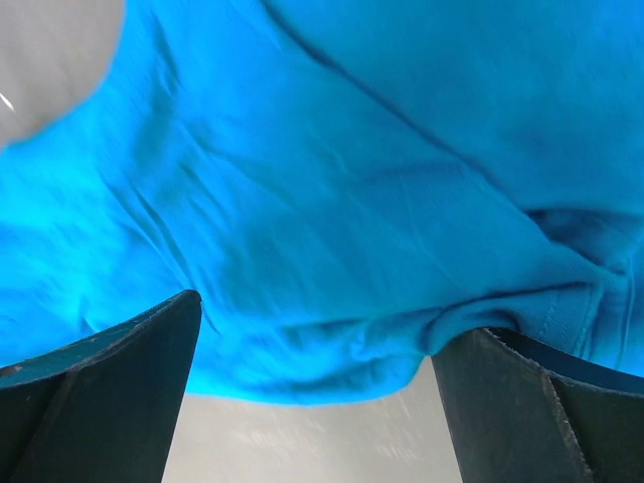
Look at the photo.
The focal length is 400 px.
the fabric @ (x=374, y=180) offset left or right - 2.0 cm to the right
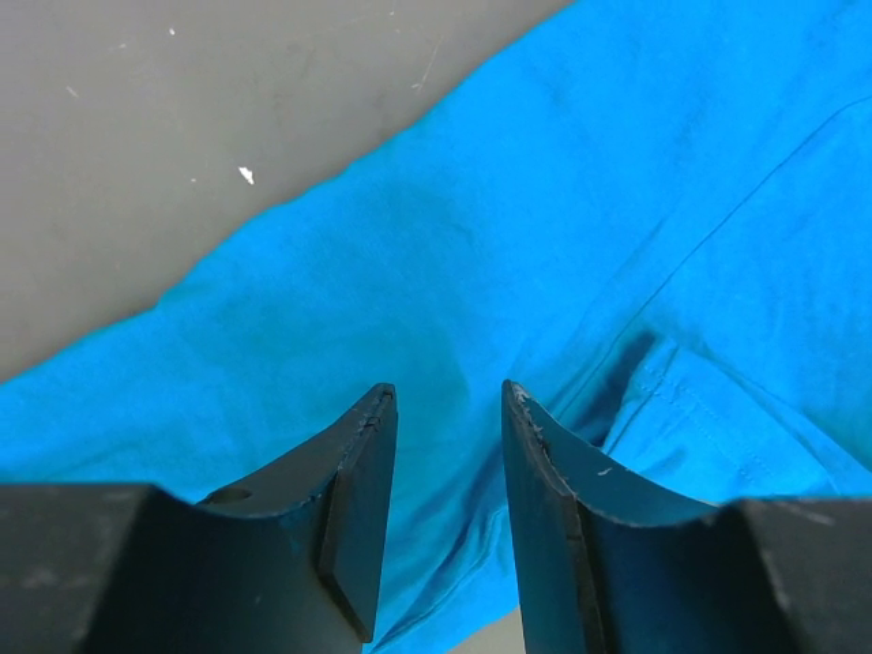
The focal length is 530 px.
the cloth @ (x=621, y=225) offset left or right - 5.9 cm to the right
